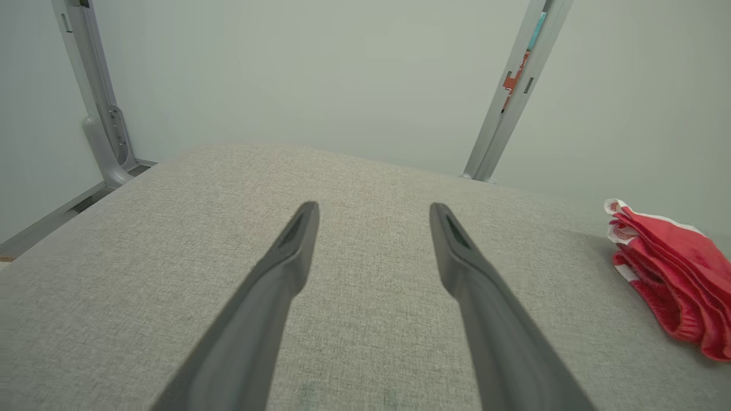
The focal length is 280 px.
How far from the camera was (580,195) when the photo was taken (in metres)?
0.74

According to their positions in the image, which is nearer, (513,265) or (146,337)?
(146,337)

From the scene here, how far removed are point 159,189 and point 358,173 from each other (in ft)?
0.77

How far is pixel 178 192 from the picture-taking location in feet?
0.97

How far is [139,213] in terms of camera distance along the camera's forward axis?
0.860 ft

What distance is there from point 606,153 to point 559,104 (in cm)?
18.9

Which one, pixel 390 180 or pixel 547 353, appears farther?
pixel 390 180

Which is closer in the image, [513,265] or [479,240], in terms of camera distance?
[513,265]

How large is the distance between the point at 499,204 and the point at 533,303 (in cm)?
16.1

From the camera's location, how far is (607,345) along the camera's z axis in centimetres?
20.8

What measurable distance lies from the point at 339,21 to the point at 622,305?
65.8 cm

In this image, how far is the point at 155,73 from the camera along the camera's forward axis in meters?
0.70

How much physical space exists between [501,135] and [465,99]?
13.0 cm

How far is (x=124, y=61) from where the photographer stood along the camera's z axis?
0.69 meters

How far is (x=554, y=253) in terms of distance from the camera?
29.1 centimetres

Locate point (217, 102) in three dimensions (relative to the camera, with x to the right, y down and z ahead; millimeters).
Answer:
(-389, -245, 722)

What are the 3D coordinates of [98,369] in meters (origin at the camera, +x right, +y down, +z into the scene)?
(-0.154, 0.100, 0.150)

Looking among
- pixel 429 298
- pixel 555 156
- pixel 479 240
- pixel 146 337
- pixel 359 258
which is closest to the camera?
pixel 146 337

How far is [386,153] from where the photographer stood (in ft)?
2.44

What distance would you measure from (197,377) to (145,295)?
19.0 centimetres

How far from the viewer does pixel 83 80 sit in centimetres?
61.2

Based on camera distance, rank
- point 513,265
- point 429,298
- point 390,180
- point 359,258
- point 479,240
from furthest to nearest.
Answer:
point 390,180 > point 479,240 > point 513,265 > point 359,258 > point 429,298

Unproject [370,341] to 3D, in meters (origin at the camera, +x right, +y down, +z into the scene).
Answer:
(0.003, 0.098, 0.186)
